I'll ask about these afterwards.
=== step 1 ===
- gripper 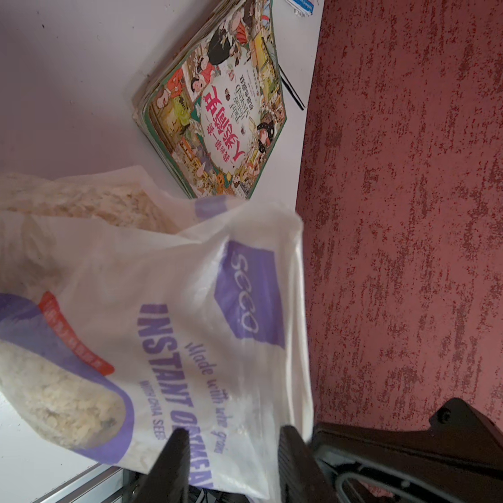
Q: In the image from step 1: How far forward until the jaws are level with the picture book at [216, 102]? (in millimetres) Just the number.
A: 302
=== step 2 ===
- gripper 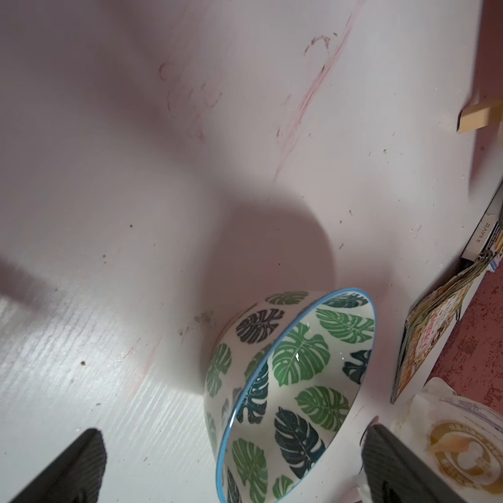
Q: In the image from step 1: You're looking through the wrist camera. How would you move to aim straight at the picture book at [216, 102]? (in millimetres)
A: left 19 / up 90
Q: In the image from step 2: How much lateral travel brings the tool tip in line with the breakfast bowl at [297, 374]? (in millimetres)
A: right 44
